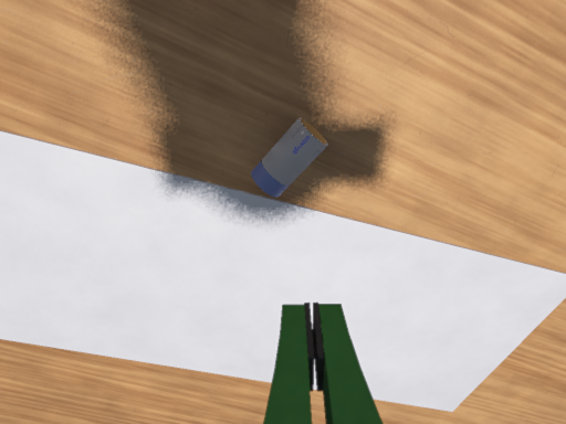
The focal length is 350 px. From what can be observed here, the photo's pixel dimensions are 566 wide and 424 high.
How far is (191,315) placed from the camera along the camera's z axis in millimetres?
327

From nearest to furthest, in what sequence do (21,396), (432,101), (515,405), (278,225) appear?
1. (432,101)
2. (278,225)
3. (21,396)
4. (515,405)

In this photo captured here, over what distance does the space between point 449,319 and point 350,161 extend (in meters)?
0.200

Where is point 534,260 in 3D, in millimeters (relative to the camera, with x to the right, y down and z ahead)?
(220, 42, 302)

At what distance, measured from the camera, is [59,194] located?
257 mm

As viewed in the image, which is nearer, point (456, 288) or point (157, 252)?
point (157, 252)

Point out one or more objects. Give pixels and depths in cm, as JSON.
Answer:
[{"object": "battery", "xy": [289, 158], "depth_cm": 22.1}]

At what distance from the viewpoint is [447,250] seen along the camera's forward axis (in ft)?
0.957

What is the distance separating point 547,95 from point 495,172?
5.8 centimetres

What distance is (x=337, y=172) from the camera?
0.837 ft

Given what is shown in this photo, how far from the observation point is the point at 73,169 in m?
0.247

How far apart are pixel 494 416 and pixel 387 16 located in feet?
1.592

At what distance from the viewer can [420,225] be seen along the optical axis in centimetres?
28.1

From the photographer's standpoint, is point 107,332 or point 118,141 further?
point 107,332

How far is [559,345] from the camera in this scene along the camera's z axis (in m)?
0.364

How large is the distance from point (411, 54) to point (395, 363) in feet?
1.008

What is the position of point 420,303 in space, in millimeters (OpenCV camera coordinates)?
(129, 86, 324)

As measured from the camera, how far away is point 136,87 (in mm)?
221
